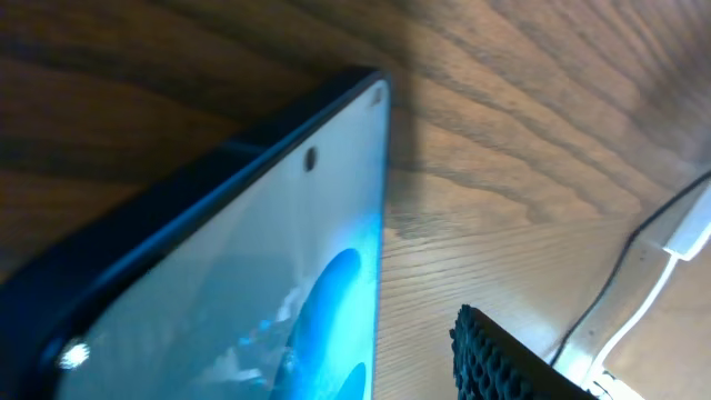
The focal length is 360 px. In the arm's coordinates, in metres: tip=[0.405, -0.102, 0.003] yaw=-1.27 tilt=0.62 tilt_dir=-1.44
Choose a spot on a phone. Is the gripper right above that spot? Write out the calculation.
Phone: at (203, 298)
Going straight down, the gripper lands at: (340, 311)
Error right in the image ~ -0.032 m
Error up in the image ~ 0.029 m
Image right, in the arm's axes = (cos(yaw), sin(yaw)) = (cos(-1.27), sin(-1.27)) = (0.296, -0.955)
Image up, in the arm's axes = (-sin(yaw), cos(yaw)) = (0.955, 0.296)
Move = error right * image right + error up * image up = -0.032 * (0.296, -0.955) + 0.029 * (0.955, 0.296) = (0.018, 0.039) m
Target = tip + move = (0.405, -0.102) + (0.018, 0.039) = (0.423, -0.063) m
Distance to move = sqrt(0.018**2 + 0.039**2) = 0.043 m
Lined up (within 0.02 m)? 0.043 >= 0.02, so no
